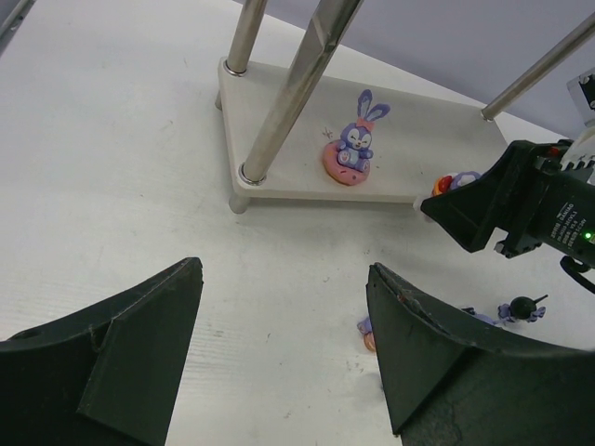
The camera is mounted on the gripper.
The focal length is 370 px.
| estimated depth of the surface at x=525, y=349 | 0.064 m |
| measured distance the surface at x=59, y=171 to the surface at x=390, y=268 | 0.405 m |
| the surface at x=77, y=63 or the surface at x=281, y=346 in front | the surface at x=281, y=346 |
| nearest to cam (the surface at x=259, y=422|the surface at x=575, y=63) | the surface at x=259, y=422 |
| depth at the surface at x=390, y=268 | 0.489 m |
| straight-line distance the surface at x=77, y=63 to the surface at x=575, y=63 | 0.900 m |
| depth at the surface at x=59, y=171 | 0.377 m |
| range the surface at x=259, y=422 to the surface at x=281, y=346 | 0.075 m |
